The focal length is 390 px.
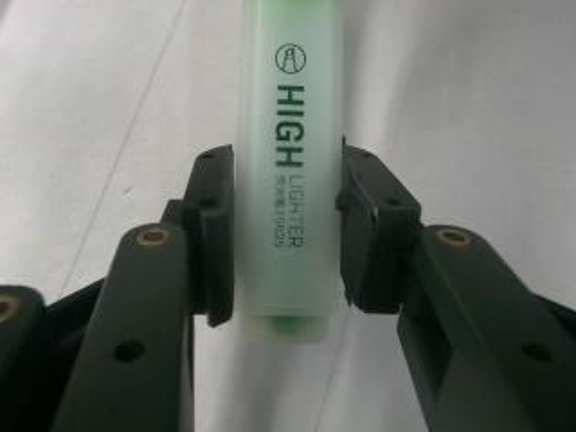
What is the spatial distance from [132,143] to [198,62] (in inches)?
1.56

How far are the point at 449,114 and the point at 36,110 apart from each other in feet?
0.494

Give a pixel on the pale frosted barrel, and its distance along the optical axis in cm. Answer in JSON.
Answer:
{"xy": [288, 170], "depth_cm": 7.9}

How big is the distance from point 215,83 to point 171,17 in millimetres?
35

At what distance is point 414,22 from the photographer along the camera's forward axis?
0.148 m

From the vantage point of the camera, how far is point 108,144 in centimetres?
13.6

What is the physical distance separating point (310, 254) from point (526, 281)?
0.085 meters

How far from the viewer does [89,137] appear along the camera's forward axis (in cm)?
13.7

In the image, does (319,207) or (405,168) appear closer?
(319,207)

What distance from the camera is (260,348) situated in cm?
12.1

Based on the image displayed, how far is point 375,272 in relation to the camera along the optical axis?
6.7 cm

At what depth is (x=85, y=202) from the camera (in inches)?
5.18

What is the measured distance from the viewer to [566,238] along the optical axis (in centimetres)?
12.9

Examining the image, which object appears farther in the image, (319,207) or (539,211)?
(539,211)

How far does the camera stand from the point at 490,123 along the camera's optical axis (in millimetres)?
139

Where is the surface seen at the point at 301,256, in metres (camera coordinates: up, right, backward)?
(-0.008, 0.003, -0.077)

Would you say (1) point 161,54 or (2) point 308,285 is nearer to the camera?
(2) point 308,285

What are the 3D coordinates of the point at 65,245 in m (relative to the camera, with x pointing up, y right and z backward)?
(-0.010, -0.077, -0.128)
